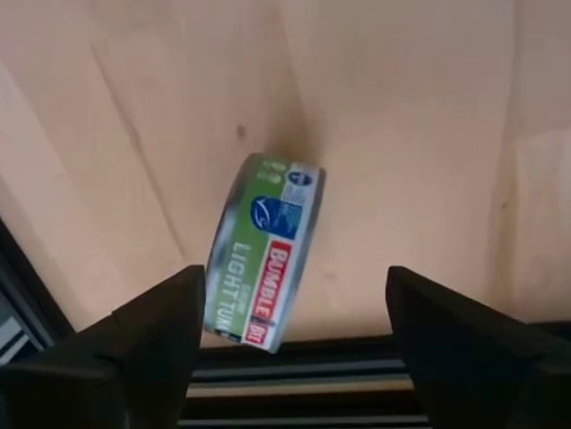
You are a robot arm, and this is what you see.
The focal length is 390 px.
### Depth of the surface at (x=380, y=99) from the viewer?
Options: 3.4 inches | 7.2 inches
7.2 inches

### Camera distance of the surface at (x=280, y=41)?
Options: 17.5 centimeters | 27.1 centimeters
17.5 centimeters

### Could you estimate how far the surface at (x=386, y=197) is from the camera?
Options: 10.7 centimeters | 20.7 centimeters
20.7 centimeters

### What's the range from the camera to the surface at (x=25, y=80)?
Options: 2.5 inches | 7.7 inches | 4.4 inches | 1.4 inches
7.7 inches

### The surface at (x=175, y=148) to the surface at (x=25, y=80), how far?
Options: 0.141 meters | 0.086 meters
0.086 meters

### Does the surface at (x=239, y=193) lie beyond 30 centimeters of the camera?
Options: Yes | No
No

